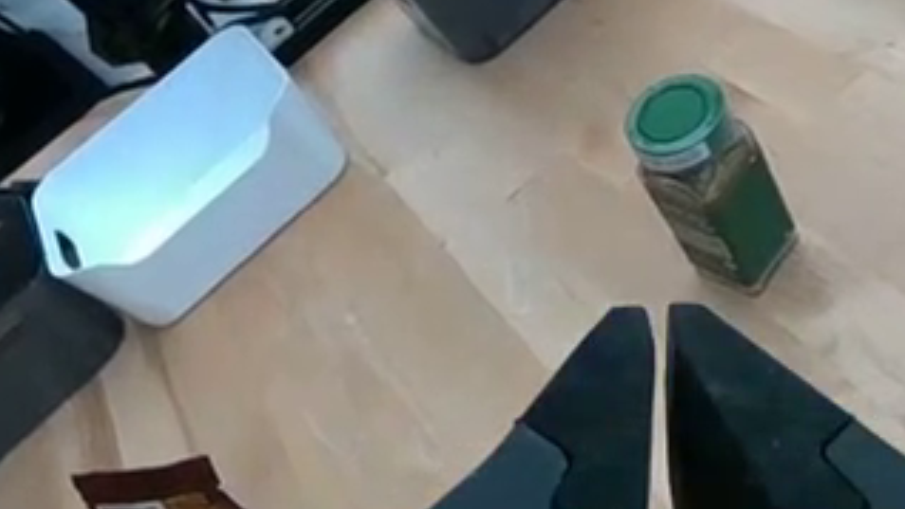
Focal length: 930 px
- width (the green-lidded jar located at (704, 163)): 0.049 meters.
